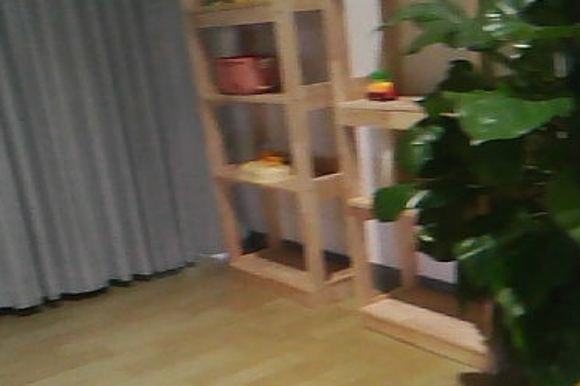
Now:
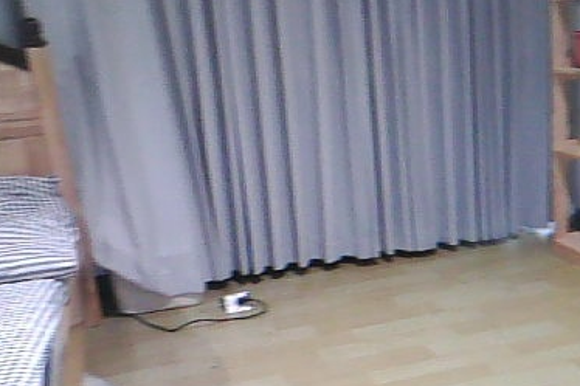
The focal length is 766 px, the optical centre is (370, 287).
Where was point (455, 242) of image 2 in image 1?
[127, 278]
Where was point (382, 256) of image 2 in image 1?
[45, 302]
